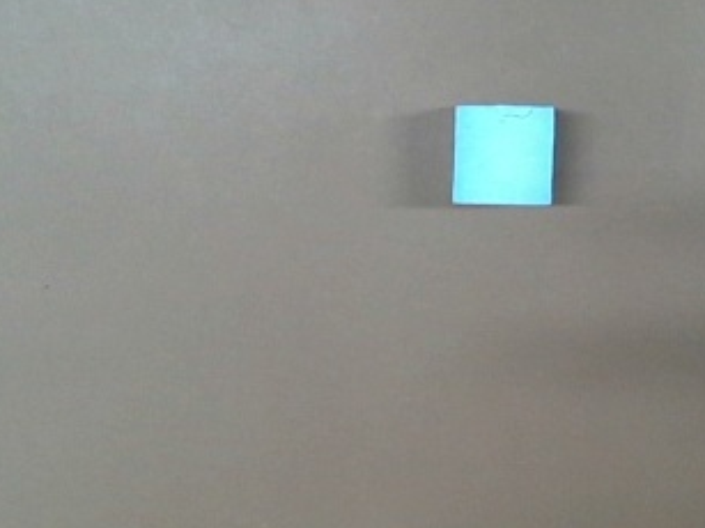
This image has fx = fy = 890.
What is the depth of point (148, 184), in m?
0.610
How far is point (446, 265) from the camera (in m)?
0.613
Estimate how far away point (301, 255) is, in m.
0.615
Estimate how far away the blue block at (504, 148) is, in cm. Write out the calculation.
True size ≈ 5.9 cm
Endpoints: (504, 106), (504, 205)
Size in the image = 205 − 106 = 99 px
Distance from the camera = focal length × true size / size in the image = 890 × 5.9 / 99 = 53.0 cm
